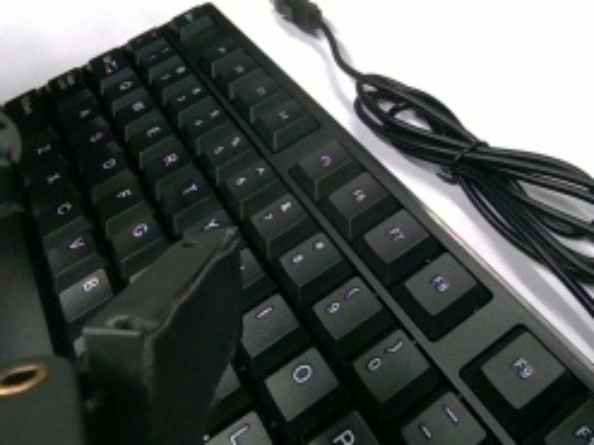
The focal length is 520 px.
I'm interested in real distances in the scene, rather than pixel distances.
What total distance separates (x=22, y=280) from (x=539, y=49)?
0.679 feet

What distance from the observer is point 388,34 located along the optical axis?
0.779 feet

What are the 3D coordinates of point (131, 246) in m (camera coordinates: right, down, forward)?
(-0.049, 0.007, 0.166)

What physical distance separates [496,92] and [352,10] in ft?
0.31

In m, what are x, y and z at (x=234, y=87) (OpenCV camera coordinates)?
(-0.023, -0.051, 0.203)

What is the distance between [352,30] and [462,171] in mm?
116

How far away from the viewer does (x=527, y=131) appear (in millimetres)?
180

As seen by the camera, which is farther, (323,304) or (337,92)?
(337,92)

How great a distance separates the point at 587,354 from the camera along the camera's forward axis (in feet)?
0.41

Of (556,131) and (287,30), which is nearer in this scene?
(556,131)

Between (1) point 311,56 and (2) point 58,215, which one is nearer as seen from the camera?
(2) point 58,215

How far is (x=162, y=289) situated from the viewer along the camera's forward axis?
75 mm

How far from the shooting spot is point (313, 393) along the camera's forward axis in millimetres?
120

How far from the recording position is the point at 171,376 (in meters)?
0.07

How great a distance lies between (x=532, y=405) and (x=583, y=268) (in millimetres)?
49

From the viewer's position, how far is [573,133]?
0.567ft

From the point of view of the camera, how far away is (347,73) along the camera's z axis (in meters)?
0.21

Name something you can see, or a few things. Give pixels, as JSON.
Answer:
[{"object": "cable", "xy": [489, 171]}]
